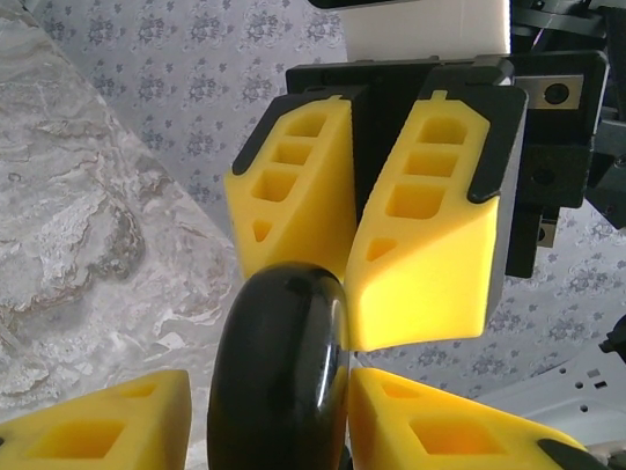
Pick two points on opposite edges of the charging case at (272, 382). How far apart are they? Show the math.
Physical size ≈ 2.3 cm
Endpoints: (211, 379), (346, 386)
Size in the image = sqrt((346 - 211)^2 + (386 - 379)^2) = 135 px
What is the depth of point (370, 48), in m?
0.153
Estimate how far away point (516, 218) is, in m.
0.144
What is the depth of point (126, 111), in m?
0.742
